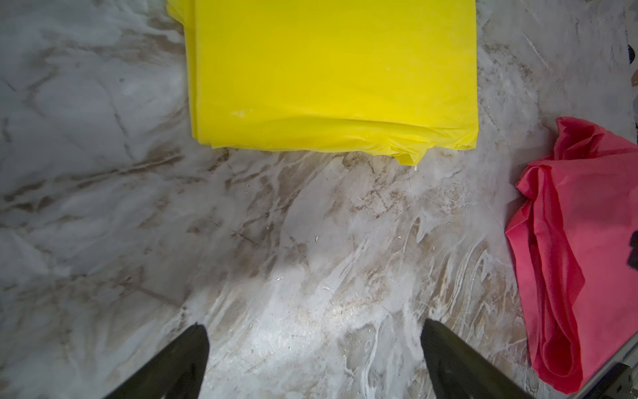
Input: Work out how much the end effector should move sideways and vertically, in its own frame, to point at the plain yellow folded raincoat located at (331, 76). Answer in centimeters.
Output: 1.0 cm right, then 9.3 cm up.
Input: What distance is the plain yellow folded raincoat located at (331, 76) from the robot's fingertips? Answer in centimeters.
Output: About 14.3 cm.
